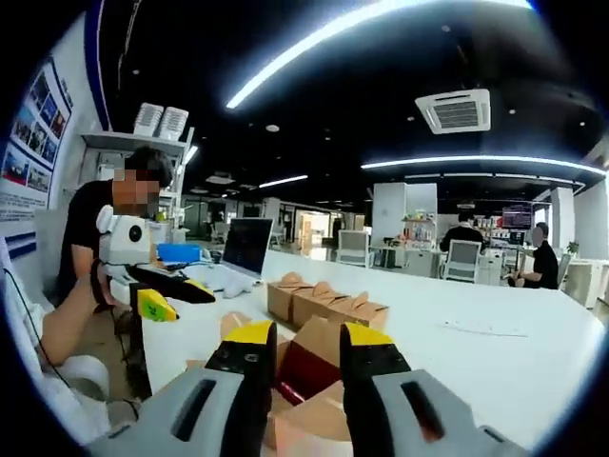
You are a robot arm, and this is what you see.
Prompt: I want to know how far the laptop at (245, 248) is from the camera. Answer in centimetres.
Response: 85.0 cm

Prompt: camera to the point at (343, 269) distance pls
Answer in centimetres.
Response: 115.2 cm

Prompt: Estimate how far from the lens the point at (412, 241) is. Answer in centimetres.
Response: 337.3 cm

